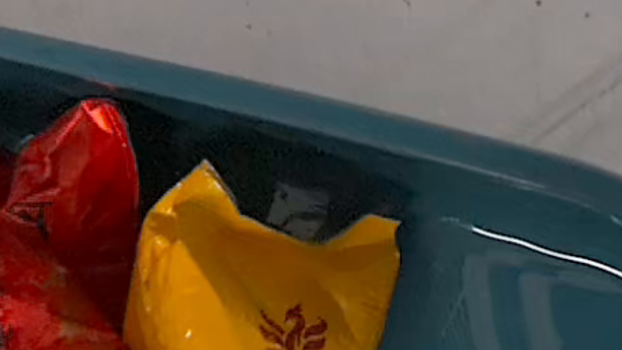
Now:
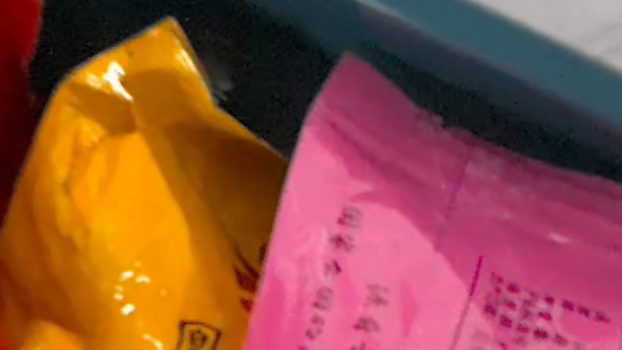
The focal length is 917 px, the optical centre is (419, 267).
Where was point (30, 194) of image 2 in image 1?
[134, 293]
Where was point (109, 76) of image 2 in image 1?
[169, 206]
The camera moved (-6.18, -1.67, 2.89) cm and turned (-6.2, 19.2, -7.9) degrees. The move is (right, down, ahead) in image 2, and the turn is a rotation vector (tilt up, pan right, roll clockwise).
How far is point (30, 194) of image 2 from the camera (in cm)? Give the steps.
Match in image 1: (134, 293)
Lens distortion: small
Without the rotation = (134, 293) rotated by (6.2, -19.2, 7.9) degrees = (-254, 117)
Disparity in x = -254 - 30 = -284 px
Pixels from centre = -254 - 419 = -673 px
Depth = (focal length * move right - pixels from centre * move ahead) / disparity = (917 * (-6.18) - (-673) * 2.89) / (-284) = (-5667.06 - (-1944.97)) / (-284) = -3722.09 / (-284) = 13.1 cm
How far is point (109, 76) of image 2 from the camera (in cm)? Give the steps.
Match in image 1: (169, 206)
Lens distortion: small, but non-square pixels can throw off triangulation
Depth by eye ~ 12.8 cm
